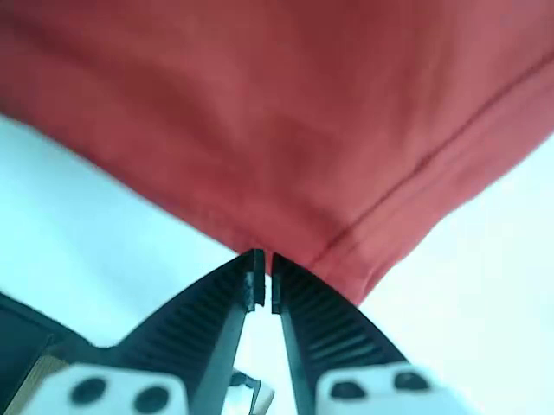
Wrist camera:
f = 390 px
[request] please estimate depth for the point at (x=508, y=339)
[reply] 0.203 meters
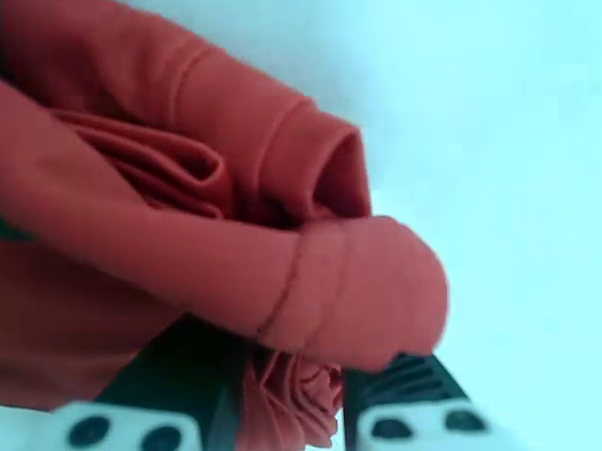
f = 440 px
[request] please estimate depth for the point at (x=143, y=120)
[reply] 0.091 meters
